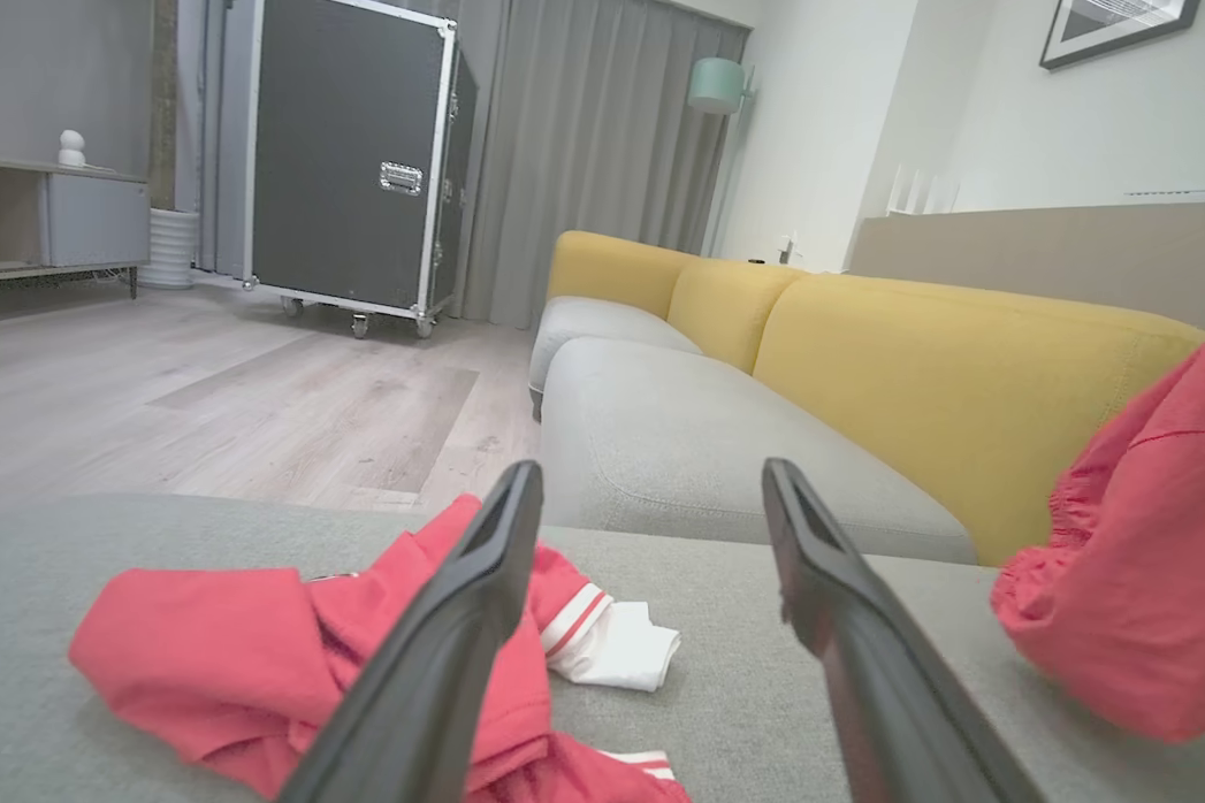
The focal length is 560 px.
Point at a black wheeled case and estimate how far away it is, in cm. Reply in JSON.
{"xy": [349, 155], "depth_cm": 216.7}
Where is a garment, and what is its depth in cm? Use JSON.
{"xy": [1188, 547], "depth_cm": 25.7}
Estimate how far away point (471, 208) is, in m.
3.30
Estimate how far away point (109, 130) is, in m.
2.30
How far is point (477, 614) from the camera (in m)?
0.07
